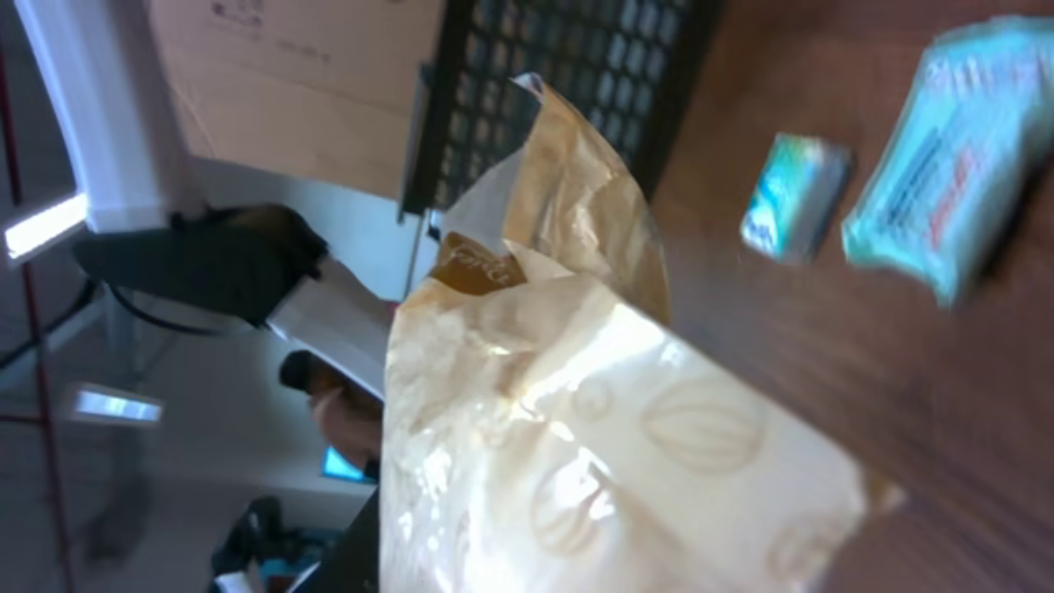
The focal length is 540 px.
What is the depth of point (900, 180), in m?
0.258
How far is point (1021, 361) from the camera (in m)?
0.218
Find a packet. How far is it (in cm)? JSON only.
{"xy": [924, 224], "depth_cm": 23.9}
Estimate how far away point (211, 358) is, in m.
2.994
